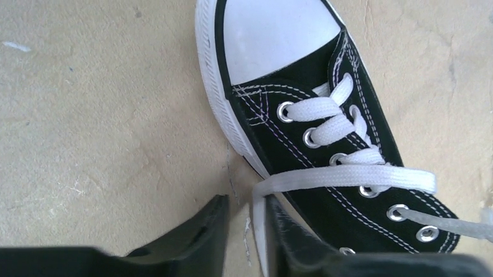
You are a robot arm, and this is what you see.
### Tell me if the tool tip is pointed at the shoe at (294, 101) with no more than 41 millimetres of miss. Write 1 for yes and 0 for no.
0

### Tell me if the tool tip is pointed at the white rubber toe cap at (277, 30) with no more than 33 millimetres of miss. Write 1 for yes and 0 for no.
0

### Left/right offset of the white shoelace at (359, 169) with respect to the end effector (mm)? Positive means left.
-51

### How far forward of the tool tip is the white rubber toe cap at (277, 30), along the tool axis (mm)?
45

